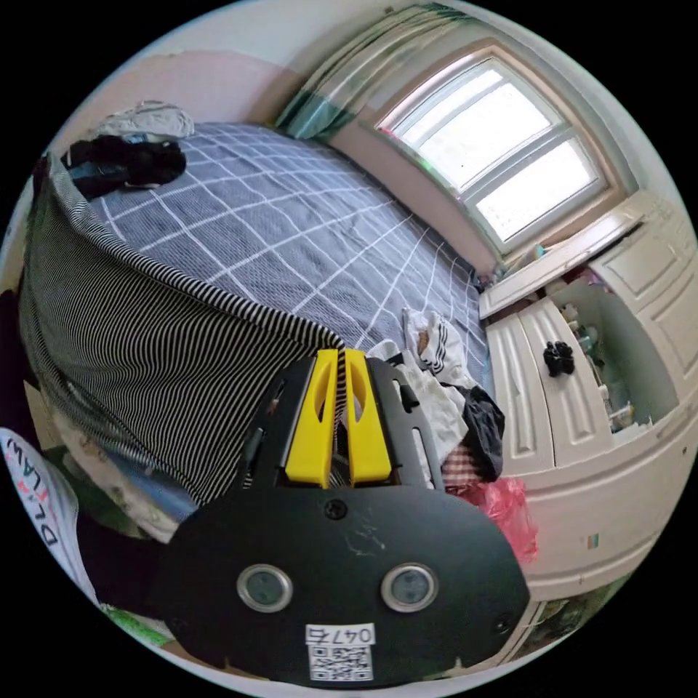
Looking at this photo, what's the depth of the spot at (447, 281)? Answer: I'd estimate 110.0cm.
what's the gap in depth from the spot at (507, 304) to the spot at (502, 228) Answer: 24.6cm more distance.
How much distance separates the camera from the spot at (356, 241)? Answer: The spot at (356, 241) sits about 68.4cm away.
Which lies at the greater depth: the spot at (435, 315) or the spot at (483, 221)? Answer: The spot at (483, 221) is farther.
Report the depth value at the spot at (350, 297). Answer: Around 53.8cm.
